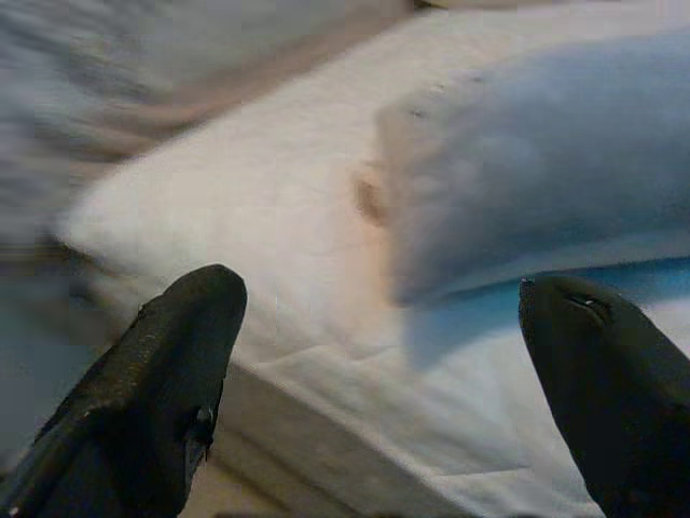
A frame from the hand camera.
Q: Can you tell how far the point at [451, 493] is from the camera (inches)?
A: Close to 12.9 inches.
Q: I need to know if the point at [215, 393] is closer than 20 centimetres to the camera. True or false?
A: True
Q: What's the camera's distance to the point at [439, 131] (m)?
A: About 0.317 metres.
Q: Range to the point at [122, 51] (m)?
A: 0.761 metres.
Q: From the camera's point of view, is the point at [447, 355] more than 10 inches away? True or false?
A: True
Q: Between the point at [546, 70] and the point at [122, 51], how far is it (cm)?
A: Straight line: 72.8 centimetres.
